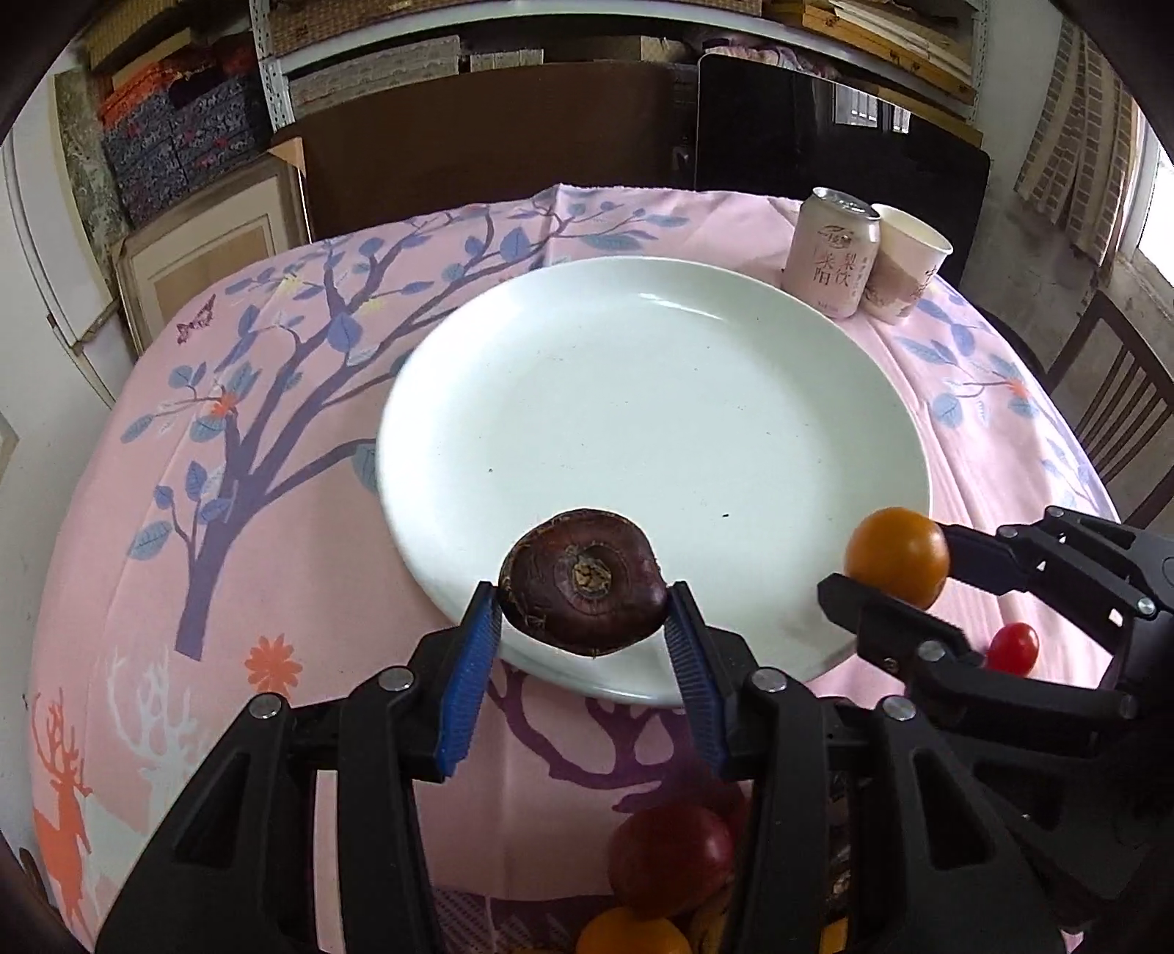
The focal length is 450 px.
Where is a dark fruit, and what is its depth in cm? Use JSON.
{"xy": [580, 584], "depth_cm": 11.2}
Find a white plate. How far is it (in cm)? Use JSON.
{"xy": [687, 398], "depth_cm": 23.0}
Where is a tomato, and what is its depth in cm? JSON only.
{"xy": [899, 551], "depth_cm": 10.9}
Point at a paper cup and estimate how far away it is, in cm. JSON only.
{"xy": [915, 249], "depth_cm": 22.7}
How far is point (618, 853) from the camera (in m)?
0.096
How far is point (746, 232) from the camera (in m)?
0.363
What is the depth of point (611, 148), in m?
0.785
